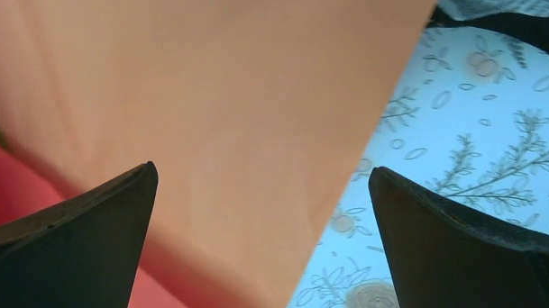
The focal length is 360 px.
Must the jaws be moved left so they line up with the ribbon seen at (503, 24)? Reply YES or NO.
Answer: NO
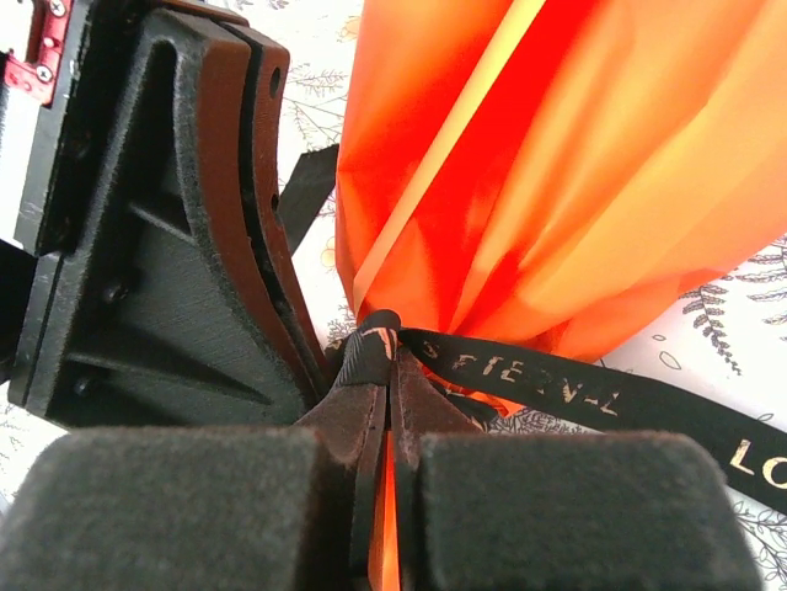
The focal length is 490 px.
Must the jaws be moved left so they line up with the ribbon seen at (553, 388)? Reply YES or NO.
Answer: NO
